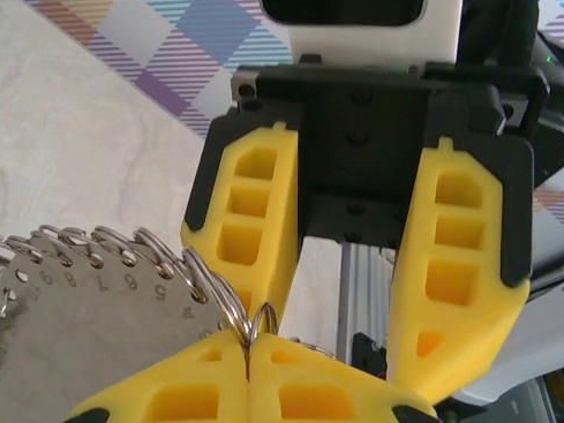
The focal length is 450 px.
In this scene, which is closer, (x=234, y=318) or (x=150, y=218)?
(x=234, y=318)

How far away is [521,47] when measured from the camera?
0.184 m

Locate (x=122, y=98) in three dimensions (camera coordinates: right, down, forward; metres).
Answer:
(-0.214, -0.152, 0.586)

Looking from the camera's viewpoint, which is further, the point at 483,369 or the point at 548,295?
the point at 548,295

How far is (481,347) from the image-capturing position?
101 mm

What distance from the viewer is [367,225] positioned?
167mm

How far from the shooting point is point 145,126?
58.9 centimetres

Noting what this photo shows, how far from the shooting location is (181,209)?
56.0cm

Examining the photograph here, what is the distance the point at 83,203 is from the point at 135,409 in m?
0.446

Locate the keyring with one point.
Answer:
(80, 360)

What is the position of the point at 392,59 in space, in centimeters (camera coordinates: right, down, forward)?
(3.7, -5.1, 15.2)

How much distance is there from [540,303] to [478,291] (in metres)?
0.393

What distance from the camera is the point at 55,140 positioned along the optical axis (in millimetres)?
481

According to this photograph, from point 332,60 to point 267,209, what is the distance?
6.9 centimetres

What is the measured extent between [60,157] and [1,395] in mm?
396

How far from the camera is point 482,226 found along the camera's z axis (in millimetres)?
110

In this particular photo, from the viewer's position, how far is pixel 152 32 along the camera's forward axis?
63.3 centimetres
